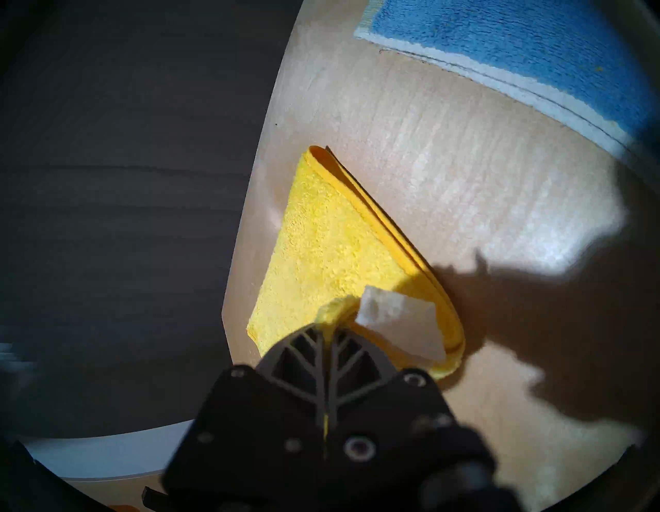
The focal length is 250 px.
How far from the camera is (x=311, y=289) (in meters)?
0.246

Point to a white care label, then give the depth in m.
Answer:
[399, 330], 0.111 m

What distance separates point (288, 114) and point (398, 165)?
18.7 centimetres

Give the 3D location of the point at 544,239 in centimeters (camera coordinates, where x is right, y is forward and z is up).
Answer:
(9.5, 9.7, 0.6)

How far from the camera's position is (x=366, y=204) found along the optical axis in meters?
0.181

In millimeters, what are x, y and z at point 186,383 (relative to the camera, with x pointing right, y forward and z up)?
(-1121, 1850, -1039)

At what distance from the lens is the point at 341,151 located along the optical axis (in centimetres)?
20.9

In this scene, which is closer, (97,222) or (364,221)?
(364,221)

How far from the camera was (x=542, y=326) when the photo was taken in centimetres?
9.8

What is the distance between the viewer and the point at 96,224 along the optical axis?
2.797ft

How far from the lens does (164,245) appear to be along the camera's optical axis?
107.4 centimetres

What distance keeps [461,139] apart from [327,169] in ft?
0.350

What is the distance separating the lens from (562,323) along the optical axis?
0.297 ft

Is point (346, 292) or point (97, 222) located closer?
point (346, 292)

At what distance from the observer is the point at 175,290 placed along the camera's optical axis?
51.89 inches

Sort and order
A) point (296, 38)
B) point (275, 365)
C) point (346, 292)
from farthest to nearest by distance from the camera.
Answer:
point (296, 38)
point (346, 292)
point (275, 365)

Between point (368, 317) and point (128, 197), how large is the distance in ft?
3.547

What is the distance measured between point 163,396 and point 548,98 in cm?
242.1
